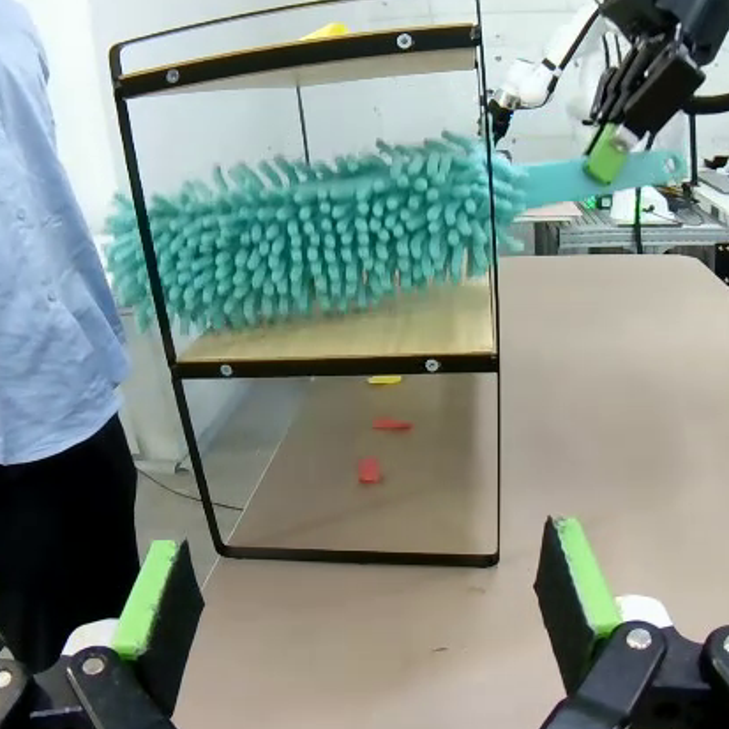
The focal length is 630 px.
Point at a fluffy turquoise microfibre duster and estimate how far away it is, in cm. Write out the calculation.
Pixel: (286, 240)
Edges: (364, 157), (385, 298)
Size in pixels = sqrt((385 - 364)^2 + (298 - 157)^2) = 143 px
Physical size ≈ 8.9 cm
Distance = focal length * physical size / size in pixels = 630 * 8.9 / 143 = 39.2 cm
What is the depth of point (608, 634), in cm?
9.8
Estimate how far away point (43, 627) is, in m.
0.65
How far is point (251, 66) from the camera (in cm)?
31.3
